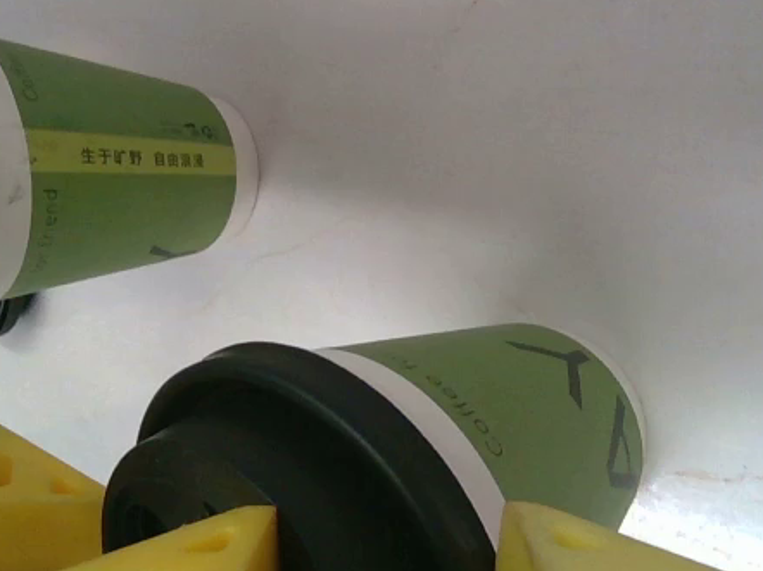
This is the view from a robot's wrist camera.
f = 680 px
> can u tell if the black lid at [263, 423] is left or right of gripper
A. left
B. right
A
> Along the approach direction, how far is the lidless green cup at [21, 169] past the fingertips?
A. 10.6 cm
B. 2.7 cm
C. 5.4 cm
A
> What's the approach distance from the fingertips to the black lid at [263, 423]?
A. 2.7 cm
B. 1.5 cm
B
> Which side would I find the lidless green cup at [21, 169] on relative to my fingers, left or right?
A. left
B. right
A
